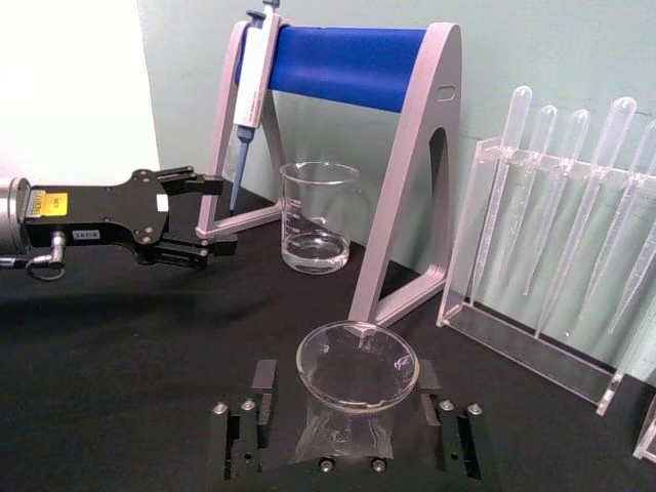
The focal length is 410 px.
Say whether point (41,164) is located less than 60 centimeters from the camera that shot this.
no
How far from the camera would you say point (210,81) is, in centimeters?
about 74.0 centimeters
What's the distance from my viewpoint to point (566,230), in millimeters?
about 363 millimeters
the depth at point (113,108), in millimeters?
about 906 millimeters
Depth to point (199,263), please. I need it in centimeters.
about 31.2 centimeters
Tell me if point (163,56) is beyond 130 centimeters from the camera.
no
